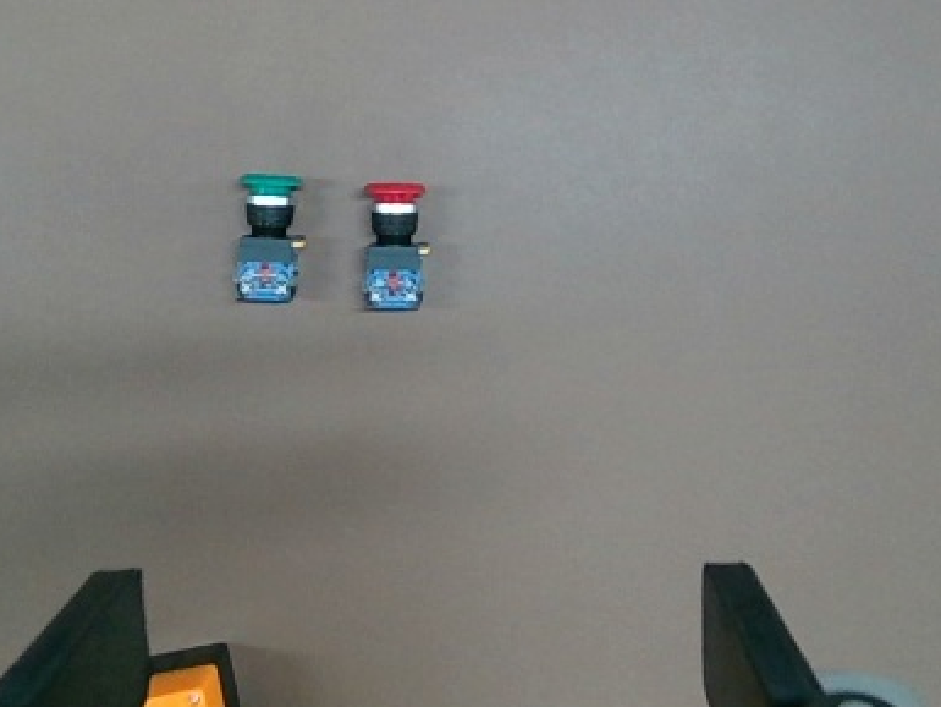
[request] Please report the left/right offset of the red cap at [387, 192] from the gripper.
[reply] About 4.7cm left, I think.
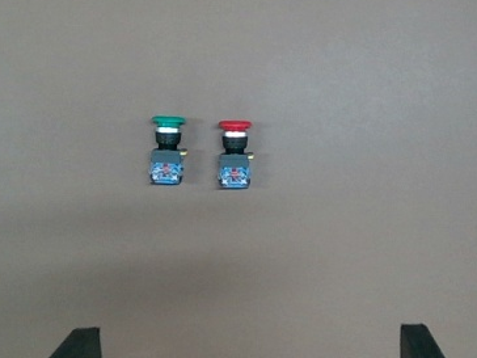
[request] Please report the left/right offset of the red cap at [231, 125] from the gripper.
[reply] About 4.7cm left, I think.
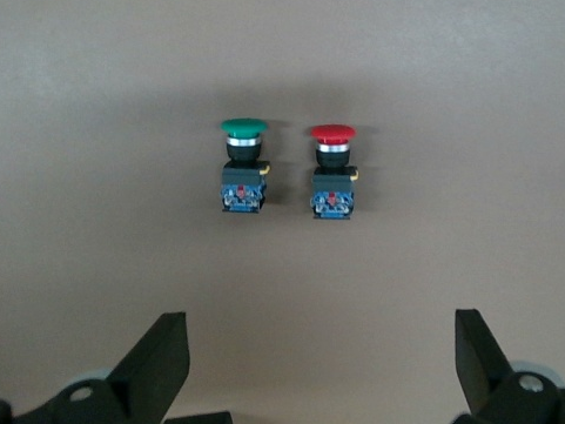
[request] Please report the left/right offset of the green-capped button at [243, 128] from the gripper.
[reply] About 7.6cm left, I think.
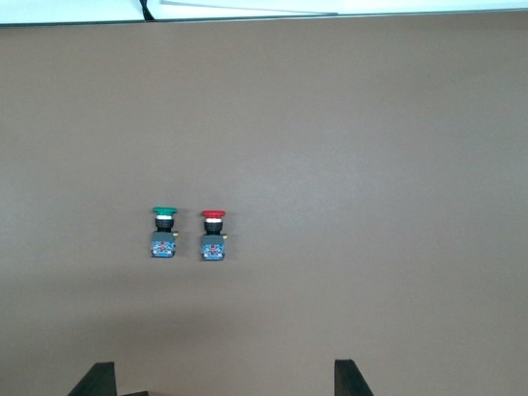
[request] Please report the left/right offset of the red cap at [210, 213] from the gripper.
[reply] About 4.7cm left, I think.
